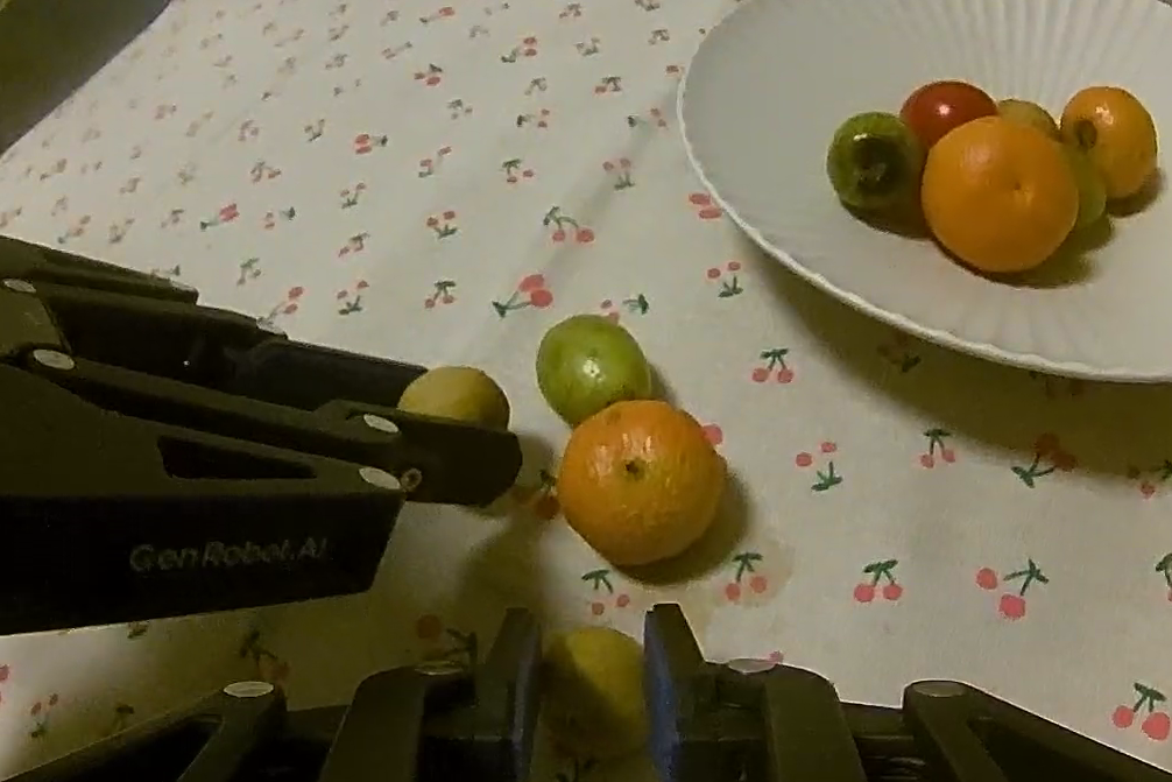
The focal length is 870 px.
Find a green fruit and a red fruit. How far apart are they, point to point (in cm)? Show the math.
Green fruit: at (588, 365), depth: about 21.4 cm
Red fruit: at (938, 107), depth: about 23.0 cm
Gap in the image plane: about 12.9 cm
Depth gap = 23.0 - 21.4 = 1.6 cm
Straight-line distance = sqrt(gap in the image plane^2 + depth gap^2) = sqrt(12.9^2 + 1.6^2) = 13.0 cm
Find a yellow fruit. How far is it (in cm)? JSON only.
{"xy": [594, 712], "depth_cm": 13.5}
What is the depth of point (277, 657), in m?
0.200
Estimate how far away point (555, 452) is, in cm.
22.5
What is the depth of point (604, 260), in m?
0.265
